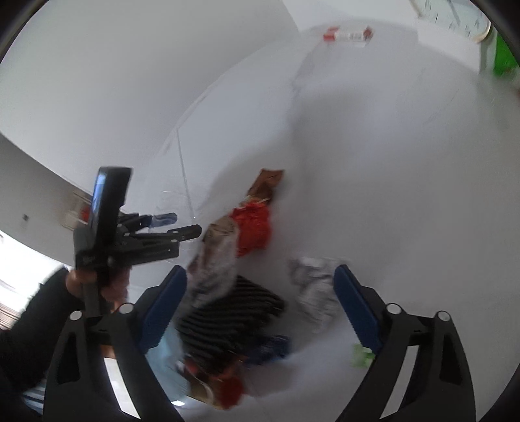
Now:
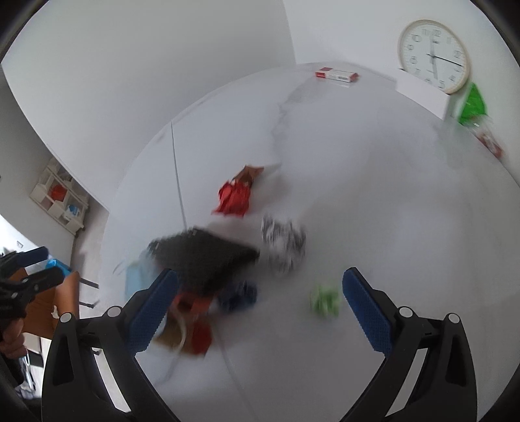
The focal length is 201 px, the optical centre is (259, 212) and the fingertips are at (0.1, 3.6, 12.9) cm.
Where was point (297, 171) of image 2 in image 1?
[325, 170]
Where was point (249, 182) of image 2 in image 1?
[268, 197]
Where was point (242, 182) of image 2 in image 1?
[258, 198]
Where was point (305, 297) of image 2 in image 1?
[346, 353]
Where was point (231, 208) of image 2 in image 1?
[247, 241]
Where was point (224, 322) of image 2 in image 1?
[256, 374]
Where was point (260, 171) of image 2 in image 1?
[280, 176]
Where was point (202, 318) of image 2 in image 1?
[232, 374]
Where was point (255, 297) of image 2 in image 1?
[288, 350]
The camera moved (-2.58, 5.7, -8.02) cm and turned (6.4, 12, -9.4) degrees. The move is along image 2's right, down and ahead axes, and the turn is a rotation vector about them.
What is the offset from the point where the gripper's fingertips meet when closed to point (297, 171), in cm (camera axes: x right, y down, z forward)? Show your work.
Match in image 1: (325, 170)
Lens distortion: small
With the camera's turn undone = (325, 170) rotated by (-6.4, -12, 9.4) degrees = (284, 202)
Shift in y = 202 - 171 = 31 px
Pixels from centre = 202 - 212 = -10 px
Depth = (focal length * move down - pixels from centre * move ahead) / shift = (201 * 5.7 - (-10) * (-8.02)) / 31 = (1145.7 - 80.2) / 31 = 1065.5 / 31 = 34.4 cm
Right of the camera: about 6.7 cm
Down from the camera: about -7.3 cm
From the fingertips = (right, down, depth) - fingertips = (6.7, -7.3, 34.4) - (0.1, 3.6, 12.9) = (6.6, -10.9, 21.5) cm
Would the fingertips close on that exact spot? no
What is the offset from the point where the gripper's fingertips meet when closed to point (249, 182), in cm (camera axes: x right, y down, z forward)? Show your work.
Match in image 1: (268, 197)
Lens distortion: small
With the camera's turn undone = (268, 197) rotated by (-6.4, -12, 9.4) degrees = (226, 218)
Shift in y = 218 - 182 = 36 px
Pixels from centre = 218 - 212 = 6 px
Depth = (focal length * move down - pixels from centre * move ahead) / shift = (201 * 5.7 - 6 * (-8.02)) / 36 = (1145.7 - (-48.12)) / 36 = 1193.82 / 36 = 33.2 cm
Right of the camera = (x - centre x) * depth / focal length = (249 - 259) * 33.2 / 201 = -1.7 cm
Down from the camera = (y - centre y) * depth / focal length = (182 - 212) * 33.2 / 201 = -5.0 cm
From the fingertips = (right, down, depth) - fingertips = (-1.7, -5.0, 33.2) - (0.1, 3.6, 12.9) = (-1.8, -8.6, 20.3) cm
Would the fingertips close on that exact spot? no
